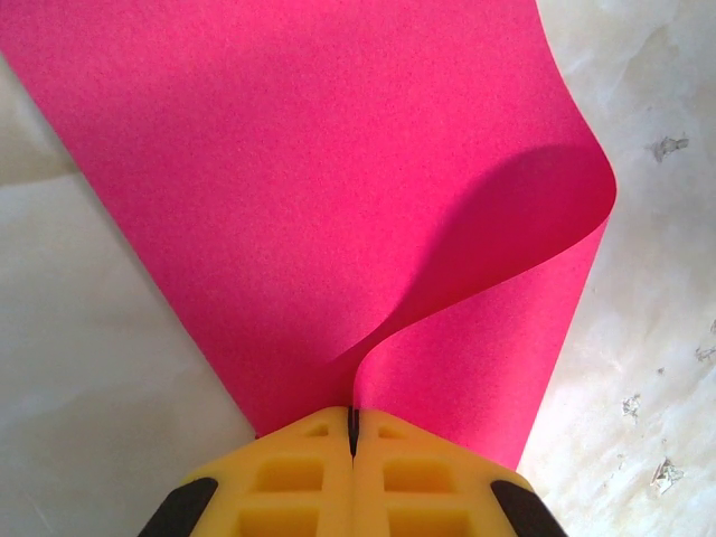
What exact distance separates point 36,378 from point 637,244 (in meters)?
0.145

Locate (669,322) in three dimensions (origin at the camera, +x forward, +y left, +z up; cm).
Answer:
(13.8, -10.1, -1.6)

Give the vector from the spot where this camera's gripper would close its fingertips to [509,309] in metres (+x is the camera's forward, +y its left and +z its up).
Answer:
(0.013, -0.038, 0.025)

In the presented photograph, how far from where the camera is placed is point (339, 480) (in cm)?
6.4

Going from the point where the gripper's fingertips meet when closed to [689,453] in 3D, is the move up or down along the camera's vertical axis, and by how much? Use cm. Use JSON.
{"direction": "down", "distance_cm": 3.2}

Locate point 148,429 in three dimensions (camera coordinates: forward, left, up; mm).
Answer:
(79, 37, -28)

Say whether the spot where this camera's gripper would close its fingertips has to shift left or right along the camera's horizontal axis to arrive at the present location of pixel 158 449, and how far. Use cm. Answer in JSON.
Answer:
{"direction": "left", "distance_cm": 3.6}

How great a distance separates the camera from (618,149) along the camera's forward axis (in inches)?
4.48

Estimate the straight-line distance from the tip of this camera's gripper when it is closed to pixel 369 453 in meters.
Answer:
0.023

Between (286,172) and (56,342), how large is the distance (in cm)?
4.8

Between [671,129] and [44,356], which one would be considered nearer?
[44,356]

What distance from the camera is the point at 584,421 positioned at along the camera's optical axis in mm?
130

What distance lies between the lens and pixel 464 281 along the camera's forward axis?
0.334 feet

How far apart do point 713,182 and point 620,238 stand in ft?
0.139

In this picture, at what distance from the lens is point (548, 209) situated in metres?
0.108

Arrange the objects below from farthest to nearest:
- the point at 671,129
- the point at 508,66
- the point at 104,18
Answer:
the point at 671,129
the point at 508,66
the point at 104,18

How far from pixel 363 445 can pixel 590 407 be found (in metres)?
0.089

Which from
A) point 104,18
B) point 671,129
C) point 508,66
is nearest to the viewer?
point 104,18

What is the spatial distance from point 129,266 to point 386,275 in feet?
0.160

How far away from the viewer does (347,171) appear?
85 millimetres

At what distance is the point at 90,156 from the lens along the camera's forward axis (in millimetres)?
67

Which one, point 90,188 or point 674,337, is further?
point 674,337

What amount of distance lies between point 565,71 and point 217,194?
85 mm

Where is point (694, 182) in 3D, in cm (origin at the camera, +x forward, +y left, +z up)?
(13.0, -10.2, 2.7)

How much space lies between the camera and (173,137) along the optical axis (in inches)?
2.81

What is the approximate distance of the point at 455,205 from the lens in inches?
3.81

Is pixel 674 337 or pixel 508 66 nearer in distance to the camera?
pixel 508 66
